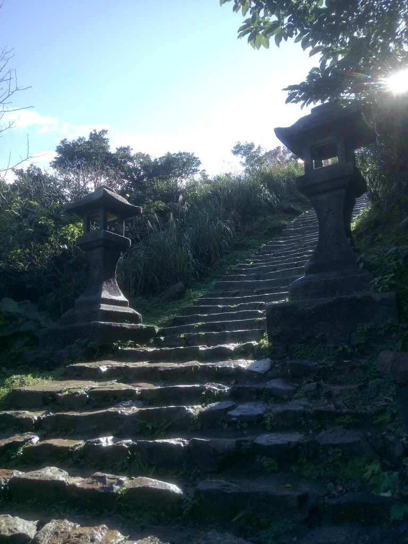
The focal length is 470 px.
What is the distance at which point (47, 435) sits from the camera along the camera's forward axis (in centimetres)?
402

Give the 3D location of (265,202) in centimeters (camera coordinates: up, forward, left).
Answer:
(188, 1264, -168)

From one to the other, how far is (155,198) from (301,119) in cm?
801

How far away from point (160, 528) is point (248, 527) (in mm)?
537

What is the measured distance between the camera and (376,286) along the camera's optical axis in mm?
4133

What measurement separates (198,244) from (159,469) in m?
6.67

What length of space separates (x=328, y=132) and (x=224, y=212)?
6625 mm

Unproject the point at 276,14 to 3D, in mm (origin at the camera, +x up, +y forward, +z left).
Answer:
(2694, 4871, -759)

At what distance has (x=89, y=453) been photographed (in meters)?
3.56

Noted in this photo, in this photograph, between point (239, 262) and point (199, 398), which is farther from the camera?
point (239, 262)

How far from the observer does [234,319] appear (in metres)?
5.98

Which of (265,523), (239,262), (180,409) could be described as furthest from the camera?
(239,262)

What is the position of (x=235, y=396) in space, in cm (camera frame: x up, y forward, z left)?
(-102, 382, -26)

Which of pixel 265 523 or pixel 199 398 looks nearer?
pixel 265 523

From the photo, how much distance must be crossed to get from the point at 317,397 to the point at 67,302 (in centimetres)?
525

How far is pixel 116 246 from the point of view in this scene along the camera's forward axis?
259 inches

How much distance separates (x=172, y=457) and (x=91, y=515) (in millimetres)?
635

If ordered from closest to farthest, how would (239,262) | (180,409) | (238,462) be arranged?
(238,462) < (180,409) < (239,262)

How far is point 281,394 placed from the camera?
3.67 metres

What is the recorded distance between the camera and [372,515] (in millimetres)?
2490

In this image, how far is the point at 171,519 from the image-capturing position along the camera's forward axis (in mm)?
2820

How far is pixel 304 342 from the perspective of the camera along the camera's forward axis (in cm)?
424
